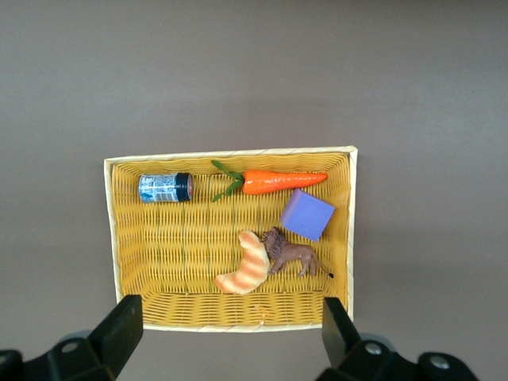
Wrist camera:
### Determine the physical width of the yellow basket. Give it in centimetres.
Approx. 37.9 cm

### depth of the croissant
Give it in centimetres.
Approx. 51.8 cm

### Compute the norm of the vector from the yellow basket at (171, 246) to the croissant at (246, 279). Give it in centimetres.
Approx. 14.6 cm

